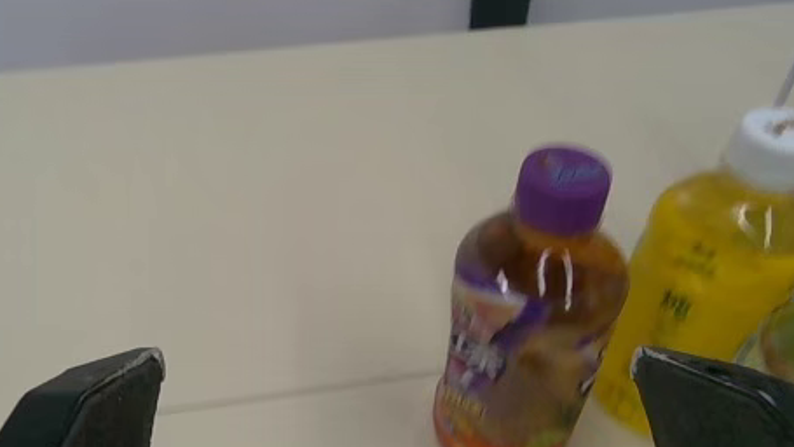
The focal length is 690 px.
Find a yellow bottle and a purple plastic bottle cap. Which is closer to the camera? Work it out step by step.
Yellow bottle: at (732, 240), depth ≈ 25.0 cm
Purple plastic bottle cap: at (561, 196), depth ≈ 21.8 cm
Comparison: 21.8 < 25.0
Answer: purple plastic bottle cap
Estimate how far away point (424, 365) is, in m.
0.367
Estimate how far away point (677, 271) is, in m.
0.264
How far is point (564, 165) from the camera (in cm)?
22.7
